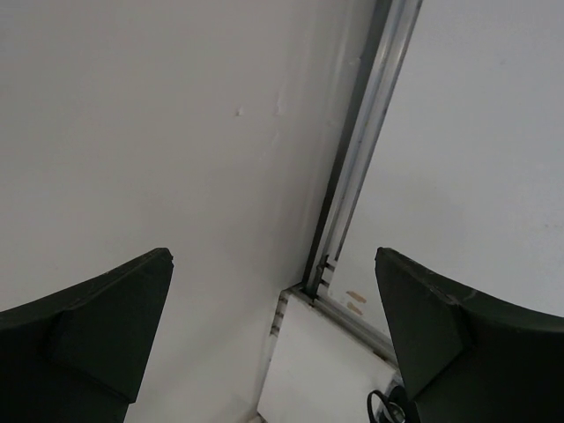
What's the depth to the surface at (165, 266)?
around 14.1 centimeters
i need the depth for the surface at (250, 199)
around 42.1 centimeters
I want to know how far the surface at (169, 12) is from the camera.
around 26.0 centimeters
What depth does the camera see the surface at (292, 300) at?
around 55.8 centimeters
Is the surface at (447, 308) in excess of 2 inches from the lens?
yes
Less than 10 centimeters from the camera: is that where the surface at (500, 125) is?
no
